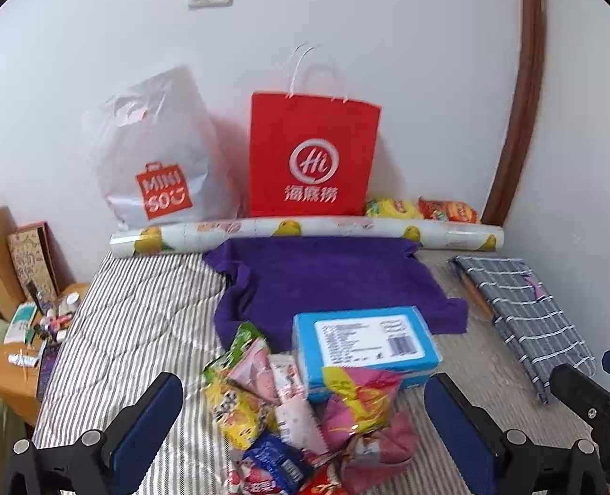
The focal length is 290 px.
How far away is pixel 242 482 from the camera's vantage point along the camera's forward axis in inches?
7.15

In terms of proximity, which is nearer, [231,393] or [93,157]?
[231,393]

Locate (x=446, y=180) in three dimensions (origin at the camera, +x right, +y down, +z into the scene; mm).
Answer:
(382, -196, 717)

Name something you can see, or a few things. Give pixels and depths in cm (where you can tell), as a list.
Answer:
- purple towel (333, 286): 45.9 cm
- red paper bag (311, 158): 50.5 cm
- cluttered bedside stand (30, 342)
- blue box (363, 352): 28.4 cm
- rolled printed sheet (331, 228): 52.6 cm
- white plastic bag (157, 158): 41.9 cm

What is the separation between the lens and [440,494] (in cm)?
19.2

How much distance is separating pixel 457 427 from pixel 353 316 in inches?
10.09

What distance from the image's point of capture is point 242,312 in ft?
1.251

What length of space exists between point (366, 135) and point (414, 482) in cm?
52.7

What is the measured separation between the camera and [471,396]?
29.7cm

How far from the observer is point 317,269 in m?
0.490

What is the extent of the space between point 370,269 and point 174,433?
0.400 m

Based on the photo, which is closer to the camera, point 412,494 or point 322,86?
point 412,494

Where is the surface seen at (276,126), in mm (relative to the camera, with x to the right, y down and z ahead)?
(-47, -208, 464)

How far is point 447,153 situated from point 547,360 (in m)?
0.553

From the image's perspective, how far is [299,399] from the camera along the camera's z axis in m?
0.213

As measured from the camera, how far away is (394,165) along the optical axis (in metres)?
0.676

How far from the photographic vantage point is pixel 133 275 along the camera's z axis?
1.446 feet
